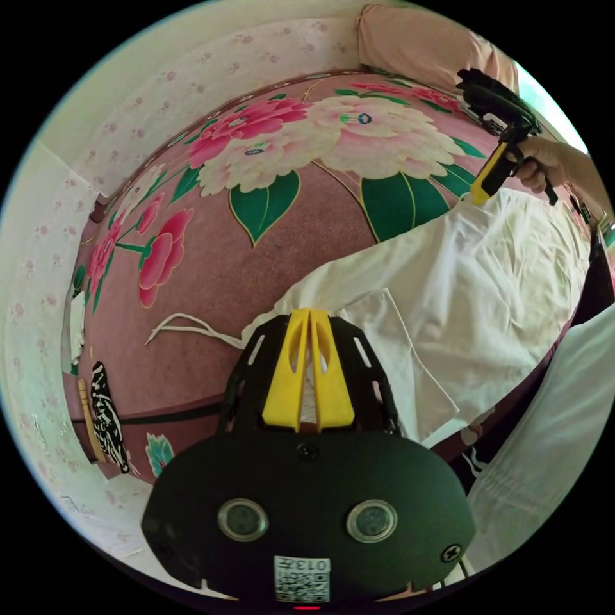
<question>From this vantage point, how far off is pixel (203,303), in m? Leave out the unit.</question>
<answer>0.244</answer>
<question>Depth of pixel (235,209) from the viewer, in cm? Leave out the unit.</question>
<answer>28.2</answer>
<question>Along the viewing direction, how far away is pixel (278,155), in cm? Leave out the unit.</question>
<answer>30.4</answer>
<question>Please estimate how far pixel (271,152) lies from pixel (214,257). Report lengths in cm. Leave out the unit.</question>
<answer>29.1</answer>
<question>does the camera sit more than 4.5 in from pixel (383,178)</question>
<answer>Yes</answer>
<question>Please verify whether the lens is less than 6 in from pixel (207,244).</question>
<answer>No</answer>
